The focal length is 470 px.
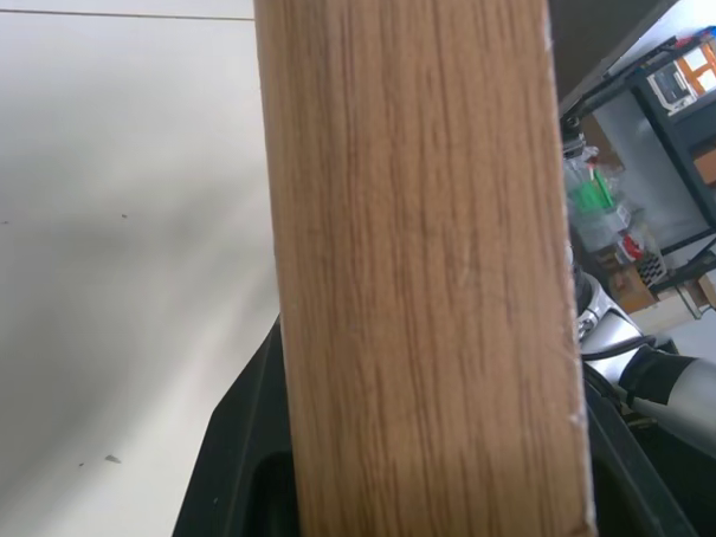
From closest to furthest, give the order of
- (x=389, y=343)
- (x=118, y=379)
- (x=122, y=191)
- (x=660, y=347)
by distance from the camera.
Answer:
(x=389, y=343) → (x=118, y=379) → (x=122, y=191) → (x=660, y=347)

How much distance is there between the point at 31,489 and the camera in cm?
17.7

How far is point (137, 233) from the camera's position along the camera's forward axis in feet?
0.87

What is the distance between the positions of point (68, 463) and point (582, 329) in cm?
38.2

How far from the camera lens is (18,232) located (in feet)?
0.71

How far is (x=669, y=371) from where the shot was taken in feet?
1.21

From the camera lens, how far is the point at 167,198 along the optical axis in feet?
0.97

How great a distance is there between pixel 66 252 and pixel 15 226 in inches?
0.94

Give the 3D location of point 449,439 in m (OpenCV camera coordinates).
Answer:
(0.011, 0.021, 0.057)

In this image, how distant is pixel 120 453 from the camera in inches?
8.13

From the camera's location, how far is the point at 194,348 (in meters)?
0.26

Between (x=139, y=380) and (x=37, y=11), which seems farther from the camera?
(x=37, y=11)

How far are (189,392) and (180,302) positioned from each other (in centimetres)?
5.3

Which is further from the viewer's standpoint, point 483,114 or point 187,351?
point 187,351

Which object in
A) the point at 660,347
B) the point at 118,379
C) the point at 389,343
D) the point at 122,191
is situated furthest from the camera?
the point at 660,347

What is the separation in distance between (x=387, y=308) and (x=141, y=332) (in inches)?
8.57

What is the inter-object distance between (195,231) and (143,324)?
0.08 m

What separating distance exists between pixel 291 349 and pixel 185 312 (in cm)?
22.5

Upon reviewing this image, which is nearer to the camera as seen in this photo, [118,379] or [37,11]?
[118,379]

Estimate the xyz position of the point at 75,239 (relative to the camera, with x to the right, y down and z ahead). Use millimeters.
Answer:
(-144, -15, 236)

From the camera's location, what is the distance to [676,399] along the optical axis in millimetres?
356

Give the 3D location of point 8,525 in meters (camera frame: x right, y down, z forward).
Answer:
(-0.127, 0.094, 0.168)

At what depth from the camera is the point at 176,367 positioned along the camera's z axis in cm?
24.7
